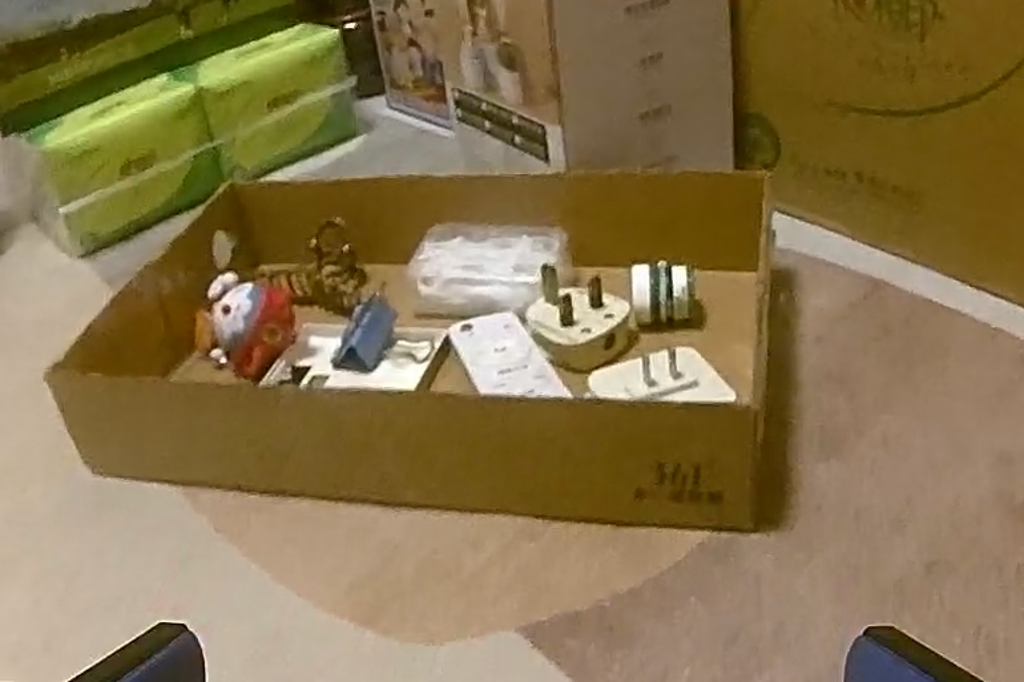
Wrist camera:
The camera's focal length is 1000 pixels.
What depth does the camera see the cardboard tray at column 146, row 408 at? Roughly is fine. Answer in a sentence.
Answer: I'd say 44 centimeters.
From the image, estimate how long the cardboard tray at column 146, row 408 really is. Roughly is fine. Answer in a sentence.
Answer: I make the cardboard tray at column 146, row 408 about 36 centimeters.
